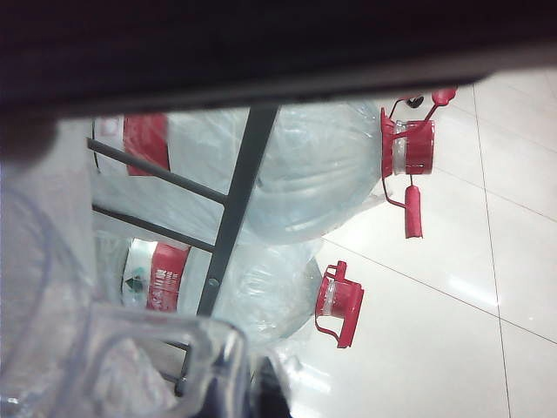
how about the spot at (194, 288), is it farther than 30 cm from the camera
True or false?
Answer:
True
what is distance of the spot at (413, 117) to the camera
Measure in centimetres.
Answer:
About 171.7 cm
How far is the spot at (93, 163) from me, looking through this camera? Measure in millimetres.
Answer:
About 463 mm
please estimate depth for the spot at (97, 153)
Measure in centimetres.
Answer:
About 45.0 cm
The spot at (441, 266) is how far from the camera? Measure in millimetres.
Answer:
About 1188 mm
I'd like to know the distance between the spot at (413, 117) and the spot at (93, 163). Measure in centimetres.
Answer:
About 151.7 cm
